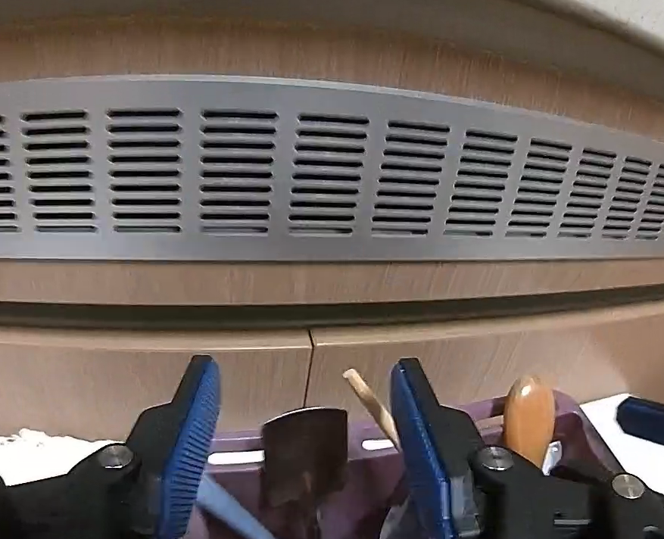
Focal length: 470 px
[request] Looking at this photo, what's the depth of the point at (107, 73)?
[reply] 5.9 inches.
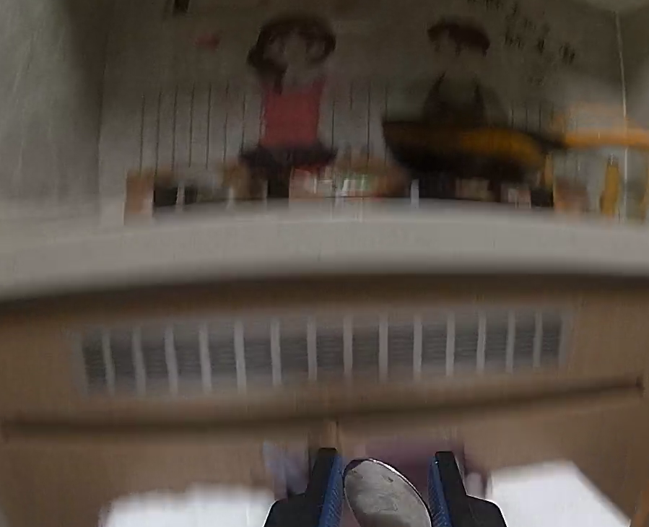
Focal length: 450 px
[request] Looking at this photo, what's the depth of the point at (76, 192)?
[reply] 33.2 inches.
